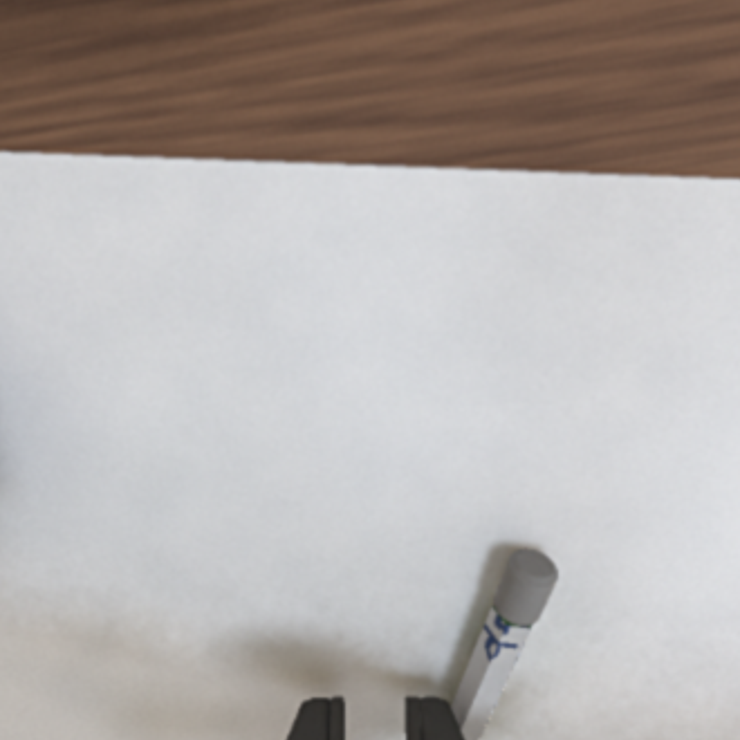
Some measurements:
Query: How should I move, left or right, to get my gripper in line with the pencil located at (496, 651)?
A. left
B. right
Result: B. right
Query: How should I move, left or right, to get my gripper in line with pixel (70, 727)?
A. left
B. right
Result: A. left
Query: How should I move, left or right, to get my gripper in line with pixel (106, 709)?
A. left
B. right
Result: A. left
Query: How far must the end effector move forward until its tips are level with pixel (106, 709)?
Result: 0.2 in
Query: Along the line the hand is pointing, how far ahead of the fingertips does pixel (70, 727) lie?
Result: 0.2 in
